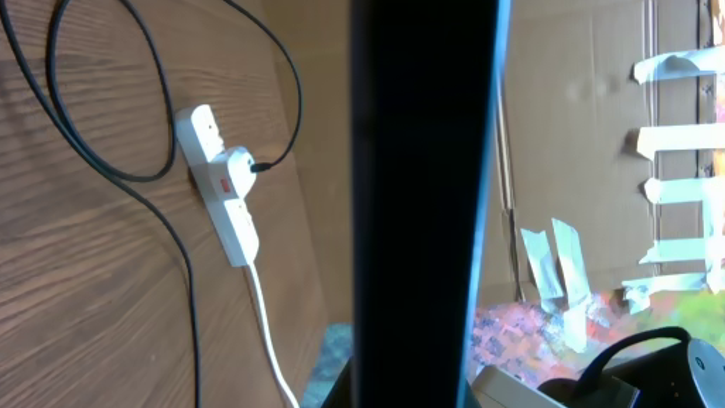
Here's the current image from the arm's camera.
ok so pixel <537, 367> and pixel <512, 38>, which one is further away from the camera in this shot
pixel <537, 367>
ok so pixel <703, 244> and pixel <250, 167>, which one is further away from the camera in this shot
pixel <703, 244>
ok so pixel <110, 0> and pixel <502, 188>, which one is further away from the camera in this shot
pixel <502, 188>
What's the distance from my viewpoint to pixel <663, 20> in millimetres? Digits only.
865
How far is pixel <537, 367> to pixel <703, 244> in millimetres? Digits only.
463
